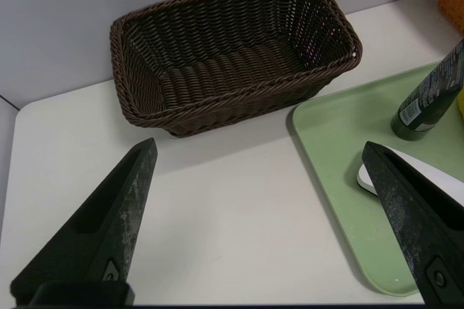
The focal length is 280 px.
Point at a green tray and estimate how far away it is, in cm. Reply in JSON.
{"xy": [340, 120], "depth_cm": 39.8}
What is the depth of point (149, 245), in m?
0.34
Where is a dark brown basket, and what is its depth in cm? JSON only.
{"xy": [219, 60], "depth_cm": 45.8}
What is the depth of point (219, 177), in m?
0.38
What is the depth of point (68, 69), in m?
0.45
